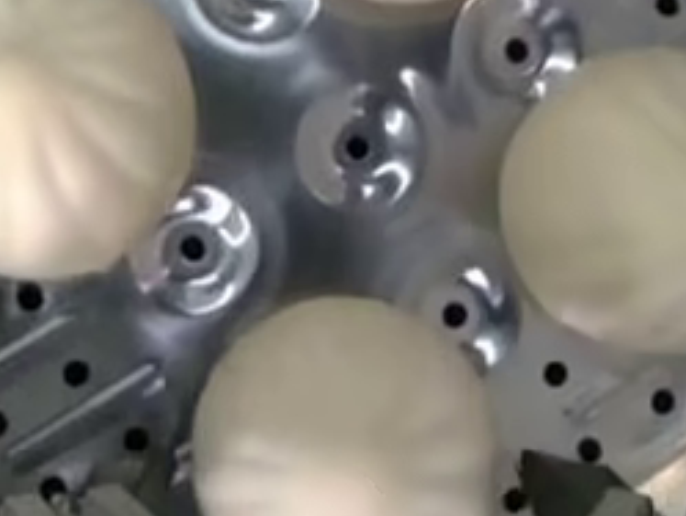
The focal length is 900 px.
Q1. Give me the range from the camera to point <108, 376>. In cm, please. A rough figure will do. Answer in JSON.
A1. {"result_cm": 23}

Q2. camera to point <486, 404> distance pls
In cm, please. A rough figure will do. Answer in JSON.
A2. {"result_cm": 24}

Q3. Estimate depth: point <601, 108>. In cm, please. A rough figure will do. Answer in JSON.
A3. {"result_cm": 21}

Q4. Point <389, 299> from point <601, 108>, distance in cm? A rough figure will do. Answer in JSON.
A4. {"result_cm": 7}

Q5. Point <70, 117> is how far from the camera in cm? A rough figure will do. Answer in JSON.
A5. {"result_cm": 19}

